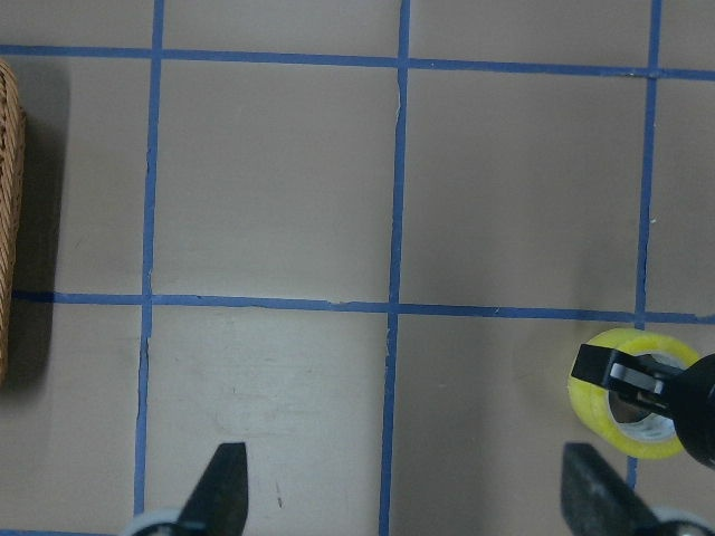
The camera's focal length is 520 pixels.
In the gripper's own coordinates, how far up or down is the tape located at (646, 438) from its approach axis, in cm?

down: 12.1

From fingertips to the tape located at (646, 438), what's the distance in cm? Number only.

38.8

